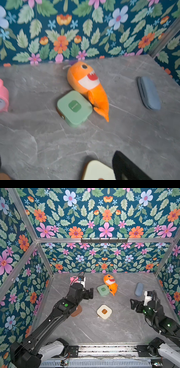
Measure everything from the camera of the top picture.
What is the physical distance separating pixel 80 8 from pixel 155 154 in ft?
1.784

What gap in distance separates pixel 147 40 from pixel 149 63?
120mm

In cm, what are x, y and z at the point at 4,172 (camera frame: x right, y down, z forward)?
(-22.1, 20.3, 25.1)

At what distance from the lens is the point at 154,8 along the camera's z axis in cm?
60.6

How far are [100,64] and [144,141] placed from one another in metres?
0.364

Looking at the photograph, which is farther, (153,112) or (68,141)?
(153,112)

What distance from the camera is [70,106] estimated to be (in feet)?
1.311

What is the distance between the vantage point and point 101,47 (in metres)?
0.634

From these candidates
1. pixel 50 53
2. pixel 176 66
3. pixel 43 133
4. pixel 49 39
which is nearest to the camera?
pixel 43 133

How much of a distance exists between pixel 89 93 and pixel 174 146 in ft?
1.118

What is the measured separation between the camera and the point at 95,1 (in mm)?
452

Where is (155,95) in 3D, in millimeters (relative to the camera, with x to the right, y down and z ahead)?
(261, 22, 577)

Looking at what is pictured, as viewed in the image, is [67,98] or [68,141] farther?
[67,98]

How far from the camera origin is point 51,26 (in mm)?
433

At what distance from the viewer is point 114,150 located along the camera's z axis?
0.399 m

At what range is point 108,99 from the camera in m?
0.518

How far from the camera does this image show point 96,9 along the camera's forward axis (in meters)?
0.478

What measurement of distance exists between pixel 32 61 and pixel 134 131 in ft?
1.634

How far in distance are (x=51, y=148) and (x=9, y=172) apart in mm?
123

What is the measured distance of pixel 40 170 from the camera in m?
0.287

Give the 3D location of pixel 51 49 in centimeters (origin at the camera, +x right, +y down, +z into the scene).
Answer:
(-17.6, -17.6, 50.3)

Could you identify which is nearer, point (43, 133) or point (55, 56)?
point (43, 133)

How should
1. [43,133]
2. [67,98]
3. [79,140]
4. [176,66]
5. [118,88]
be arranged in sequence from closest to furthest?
[43,133] < [79,140] < [67,98] < [118,88] < [176,66]
